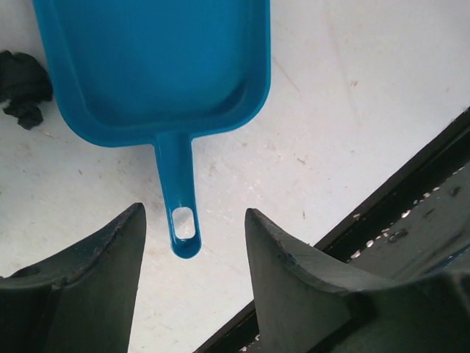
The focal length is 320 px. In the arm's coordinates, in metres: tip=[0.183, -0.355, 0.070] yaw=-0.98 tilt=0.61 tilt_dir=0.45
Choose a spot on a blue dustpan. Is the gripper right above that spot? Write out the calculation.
Blue dustpan: at (158, 62)
Going straight down, the gripper lands at: (186, 184)
Gap right in the image ≈ -0.013 m
Gap up in the image ≈ 0.072 m
Image right, in the arm's axes = (cos(yaw), sin(yaw)) = (cos(-0.98), sin(-0.98)) = (0.557, -0.830)
Image up, in the arm's axes = (-sin(yaw), cos(yaw)) = (0.830, 0.557)
Move = gap right × image right + gap up × image up = -0.013 × (0.557, -0.830) + 0.072 × (0.830, 0.557) = (0.053, 0.051) m
Target = tip + move = (0.183, -0.355) + (0.053, 0.051) = (0.236, -0.304) m
Length of the move = √(0.053² + 0.051²) = 0.074 m
Lined up (within 0.02 m)? 0.074 ≥ 0.02, so no
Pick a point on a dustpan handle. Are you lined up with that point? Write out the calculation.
Dustpan handle: at (174, 143)
Going straight down, the gripper lands at: (186, 184)
Gap right in the image ≈ -0.006 m
Gap up in the image ≈ 0.026 m
Image right, in the arm's axes = (cos(yaw), sin(yaw)) = (cos(-0.98), sin(-0.98)) = (0.557, -0.830)
Image up, in the arm's axes = (-sin(yaw), cos(yaw)) = (0.830, 0.557)
Move = gap right × image right + gap up × image up = -0.006 × (0.557, -0.830) + 0.026 × (0.830, 0.557) = (0.018, 0.019) m
Target = tip + move = (0.183, -0.355) + (0.018, 0.019) = (0.201, -0.336) m
Length of the move = √(0.018² + 0.019²) = 0.026 m
Lined up (within 0.02 m)? 0.026 ≥ 0.02, so no
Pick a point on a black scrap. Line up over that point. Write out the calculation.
Black scrap: at (9, 79)
Going straight down, the gripper lands at: (186, 184)
Gap right in the image ≈ -0.095 m
Gap up in the image ≈ 0.064 m
Image right, in the arm's axes = (cos(yaw), sin(yaw)) = (cos(-0.98), sin(-0.98)) = (0.557, -0.830)
Image up, in the arm's axes = (-sin(yaw), cos(yaw)) = (0.830, 0.557)
Move = gap right × image right + gap up × image up = -0.095 × (0.557, -0.830) + 0.064 × (0.830, 0.557) = (0.000, 0.114) m
Target = tip + move = (0.183, -0.355) + (0.000, 0.114) = (0.183, -0.241) m
Length of the move = √(0.000² + 0.114²) = 0.114 m
Lined up to begin with (within 0.02 m)? 0.114 ≥ 0.02, so no
